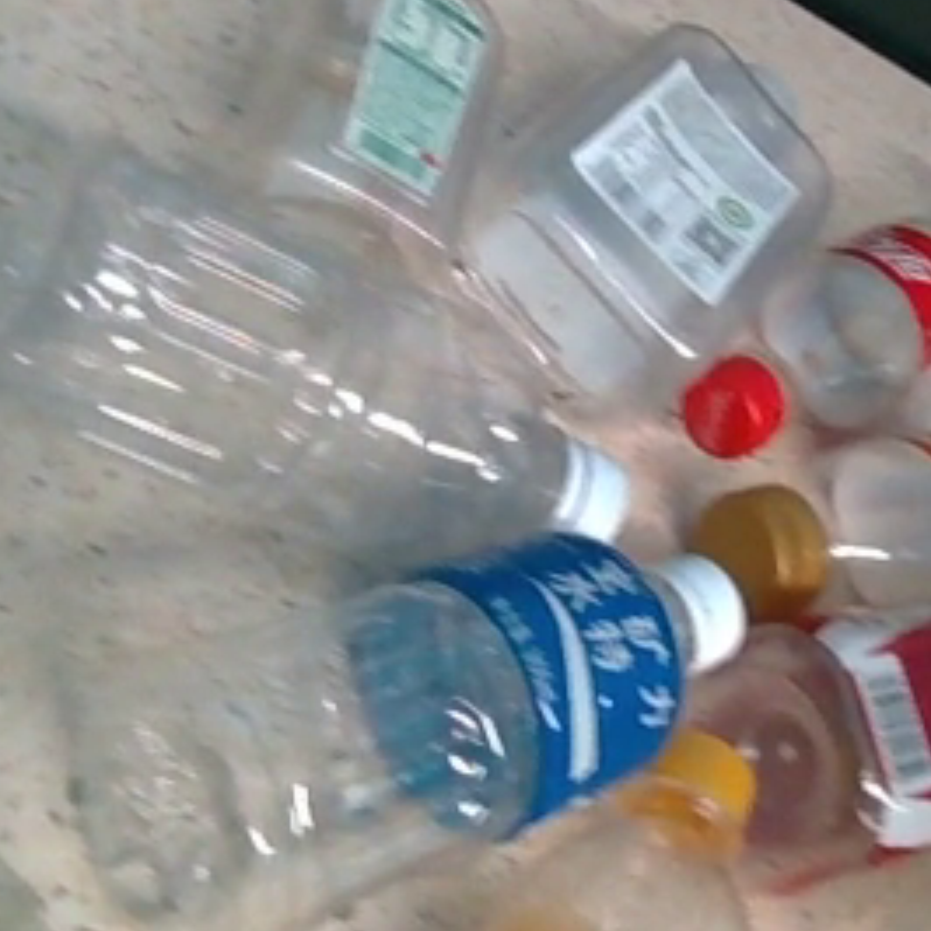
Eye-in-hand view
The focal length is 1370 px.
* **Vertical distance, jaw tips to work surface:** 21.5 cm
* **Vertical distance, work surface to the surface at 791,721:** 4.8 cm
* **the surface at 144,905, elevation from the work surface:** 2.0 cm
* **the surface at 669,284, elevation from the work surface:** 5.1 cm
